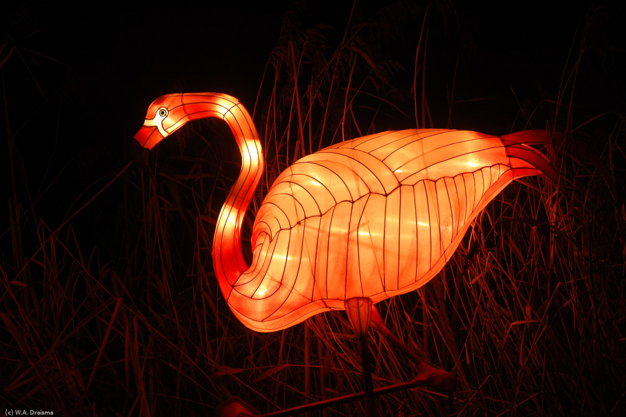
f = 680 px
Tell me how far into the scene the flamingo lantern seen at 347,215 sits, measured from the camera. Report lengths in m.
That's 2.405m.
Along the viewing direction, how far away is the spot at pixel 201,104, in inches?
It's about 108.3in away.
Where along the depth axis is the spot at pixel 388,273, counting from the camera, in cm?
I'd estimate 239.8cm.
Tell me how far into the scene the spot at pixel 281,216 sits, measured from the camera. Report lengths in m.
Somewhere near 2.521m.
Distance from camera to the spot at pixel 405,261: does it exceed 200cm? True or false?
true
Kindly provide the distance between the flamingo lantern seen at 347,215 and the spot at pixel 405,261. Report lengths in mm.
Around 260mm.
